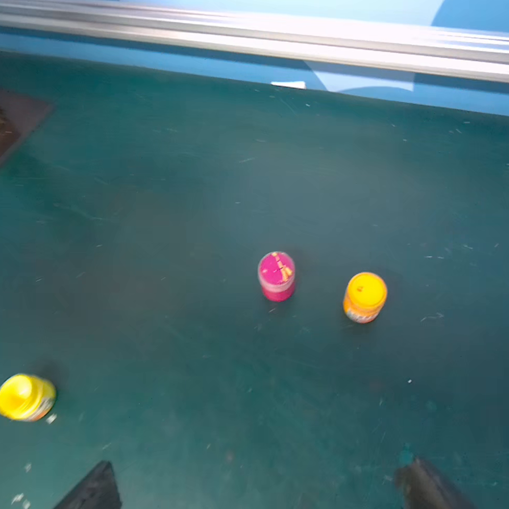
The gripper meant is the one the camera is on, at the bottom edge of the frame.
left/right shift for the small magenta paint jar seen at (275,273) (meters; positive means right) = 0.018
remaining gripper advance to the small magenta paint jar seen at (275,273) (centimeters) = 23.5
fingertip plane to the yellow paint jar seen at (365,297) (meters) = 0.212
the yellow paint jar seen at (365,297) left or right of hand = right
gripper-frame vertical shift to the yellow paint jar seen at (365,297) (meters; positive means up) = -0.060
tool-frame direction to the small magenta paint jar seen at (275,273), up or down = down
